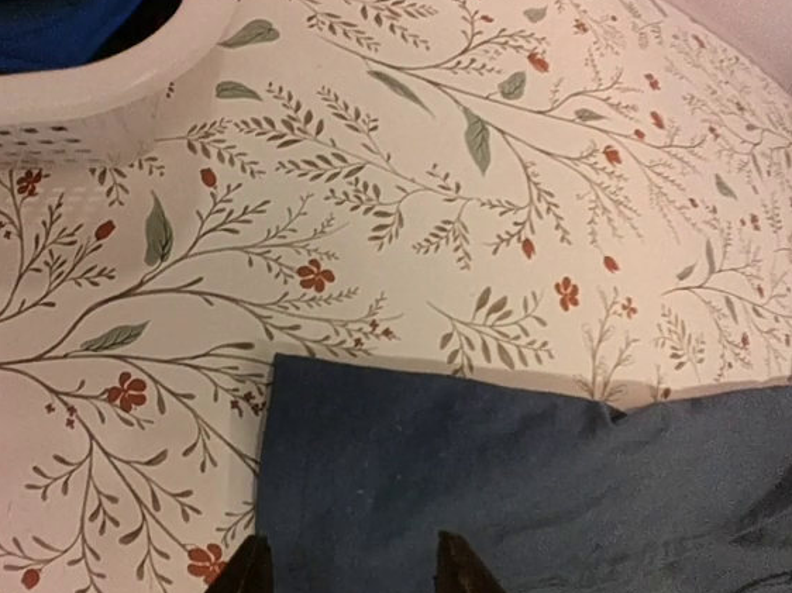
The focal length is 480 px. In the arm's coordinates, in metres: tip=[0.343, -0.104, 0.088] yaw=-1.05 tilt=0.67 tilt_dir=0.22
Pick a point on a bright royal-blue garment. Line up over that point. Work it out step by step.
Bright royal-blue garment: pixel (0, 26)
Going straight down, the gripper lands at: (304, 488)
Gap right in the picture ≈ -0.133 m
Gap up in the picture ≈ 0.168 m
Picture right, in the arm's axes = (cos(yaw), sin(yaw)) = (cos(-1.05), sin(-1.05)) = (0.498, -0.867)
Picture up, in the arm's axes = (-sin(yaw), cos(yaw)) = (0.867, 0.498)
Move = gap right * picture right + gap up * picture up = -0.133 * (0.498, -0.867) + 0.168 * (0.867, 0.498) = (0.079, 0.199) m
New position = tip + move = (0.343, -0.104) + (0.079, 0.199) = (0.422, 0.095) m
Distance to move = sqrt(0.079^2 + 0.199^2) = 0.214 m
Already lined up (within 0.02 m)? 0.214 >= 0.02, so no
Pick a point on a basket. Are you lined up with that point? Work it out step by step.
Basket: pixel (92, 114)
Going straight down, the gripper lands at: (304, 488)
Gap right in the picture ≈ -0.061 m
Gap up in the picture ≈ 0.093 m
Picture right, in the arm's axes = (cos(yaw), sin(yaw)) = (cos(-1.05), sin(-1.05)) = (0.498, -0.867)
Picture up, in the arm's axes = (-sin(yaw), cos(yaw)) = (0.867, 0.498)
Move = gap right * picture right + gap up * picture up = -0.061 * (0.498, -0.867) + 0.093 * (0.867, 0.498) = (0.050, 0.099) m
New position = tip + move = (0.343, -0.104) + (0.050, 0.099) = (0.393, -0.005) m
Distance to move = sqrt(0.050^2 + 0.099^2) = 0.111 m
Lined up (within 0.02 m)? 0.111 >= 0.02, so no
